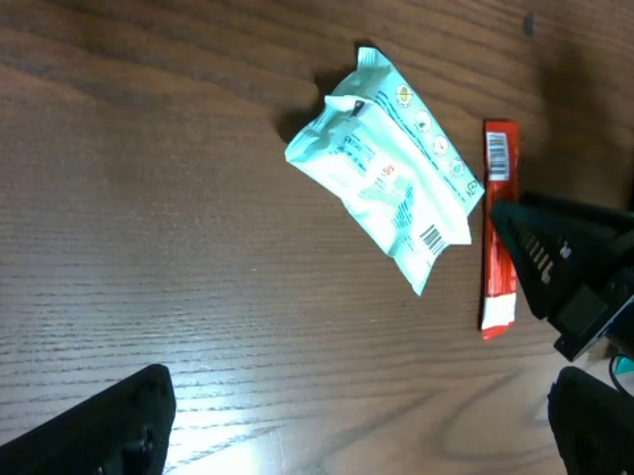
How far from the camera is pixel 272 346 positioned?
10.05 inches

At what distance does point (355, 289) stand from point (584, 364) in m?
0.249

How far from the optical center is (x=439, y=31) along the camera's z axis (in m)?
0.262

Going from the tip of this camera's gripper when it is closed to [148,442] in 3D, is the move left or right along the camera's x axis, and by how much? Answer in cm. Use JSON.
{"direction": "left", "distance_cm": 4.3}

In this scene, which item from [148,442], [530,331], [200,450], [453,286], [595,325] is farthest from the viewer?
[530,331]

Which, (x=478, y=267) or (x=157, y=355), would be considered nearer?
(x=157, y=355)

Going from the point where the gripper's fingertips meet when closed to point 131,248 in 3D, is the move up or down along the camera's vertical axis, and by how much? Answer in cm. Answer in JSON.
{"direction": "up", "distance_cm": 2.8}

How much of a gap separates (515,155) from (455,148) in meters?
0.053

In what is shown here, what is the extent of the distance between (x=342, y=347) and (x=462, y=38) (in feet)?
0.699

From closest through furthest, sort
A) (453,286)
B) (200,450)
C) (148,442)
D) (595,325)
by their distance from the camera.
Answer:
(148,442) → (595,325) → (200,450) → (453,286)

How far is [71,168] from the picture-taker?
0.207 meters

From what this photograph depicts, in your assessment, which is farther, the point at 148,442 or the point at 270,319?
the point at 270,319

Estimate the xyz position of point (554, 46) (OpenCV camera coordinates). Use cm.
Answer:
(17.3, -14.0, 29.6)

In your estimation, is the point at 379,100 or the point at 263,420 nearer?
the point at 379,100

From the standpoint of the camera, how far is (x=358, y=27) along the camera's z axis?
0.799 ft

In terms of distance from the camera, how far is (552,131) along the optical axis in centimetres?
30.8

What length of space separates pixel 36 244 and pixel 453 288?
244 mm

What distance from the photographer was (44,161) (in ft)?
0.666

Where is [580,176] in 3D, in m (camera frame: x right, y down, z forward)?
(0.212, -0.050, 0.325)

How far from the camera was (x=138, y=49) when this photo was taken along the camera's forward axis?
0.208m

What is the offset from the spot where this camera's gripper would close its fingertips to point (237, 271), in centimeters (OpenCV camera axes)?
(-5.1, -1.5, 14.6)

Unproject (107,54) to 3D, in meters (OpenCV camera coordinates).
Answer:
(-0.095, -0.084, 0.205)

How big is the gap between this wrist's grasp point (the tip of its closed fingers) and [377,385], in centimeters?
20.5

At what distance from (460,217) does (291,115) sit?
0.119 metres

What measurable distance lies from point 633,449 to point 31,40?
24.7 centimetres

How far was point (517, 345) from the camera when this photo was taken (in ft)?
1.075

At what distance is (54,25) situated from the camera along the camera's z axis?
0.645 ft
